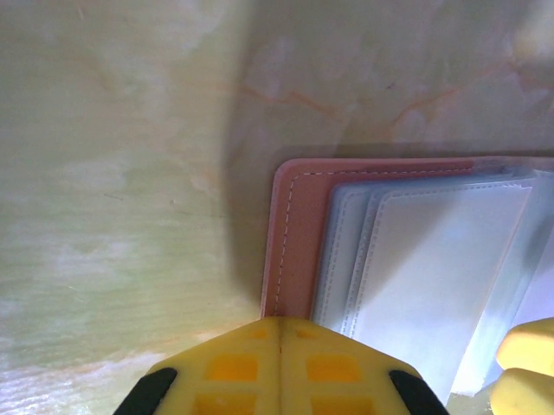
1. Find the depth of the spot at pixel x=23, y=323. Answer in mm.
About 68 mm.
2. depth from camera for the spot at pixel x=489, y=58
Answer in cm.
About 8.8 cm.
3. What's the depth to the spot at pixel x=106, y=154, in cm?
About 6.1 cm.
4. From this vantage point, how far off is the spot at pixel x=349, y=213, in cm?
About 8.3 cm.
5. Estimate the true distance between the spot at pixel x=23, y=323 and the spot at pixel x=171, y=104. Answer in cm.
About 5.3 cm.
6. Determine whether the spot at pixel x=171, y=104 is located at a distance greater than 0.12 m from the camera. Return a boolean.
False
